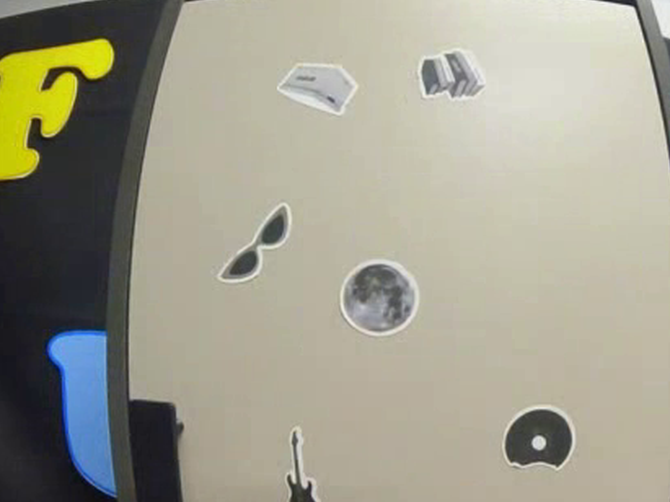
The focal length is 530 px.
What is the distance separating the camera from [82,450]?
18.49 inches

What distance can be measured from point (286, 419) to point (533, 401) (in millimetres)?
129

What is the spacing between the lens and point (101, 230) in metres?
0.76

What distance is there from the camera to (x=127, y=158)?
0.31 m

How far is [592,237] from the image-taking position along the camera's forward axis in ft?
0.86

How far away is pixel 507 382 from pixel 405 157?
0.15 metres

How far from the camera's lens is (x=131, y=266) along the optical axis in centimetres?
29.6

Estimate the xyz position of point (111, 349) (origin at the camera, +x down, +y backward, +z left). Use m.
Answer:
(0.060, -0.285, 0.131)

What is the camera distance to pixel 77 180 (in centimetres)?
79.1

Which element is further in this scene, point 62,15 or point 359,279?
point 62,15

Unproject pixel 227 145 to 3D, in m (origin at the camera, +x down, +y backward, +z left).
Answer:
(-0.071, -0.304, 0.064)

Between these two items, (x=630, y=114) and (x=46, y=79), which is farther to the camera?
(x=46, y=79)

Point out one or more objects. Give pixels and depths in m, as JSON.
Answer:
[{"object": "handle", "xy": [158, 488], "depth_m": 0.246}, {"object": "cabinet", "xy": [408, 354], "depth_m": 0.262}]

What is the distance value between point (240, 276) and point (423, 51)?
0.19 meters

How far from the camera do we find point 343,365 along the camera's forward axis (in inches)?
10.45

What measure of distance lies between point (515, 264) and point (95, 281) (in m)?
0.66

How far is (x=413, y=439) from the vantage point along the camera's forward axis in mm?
252
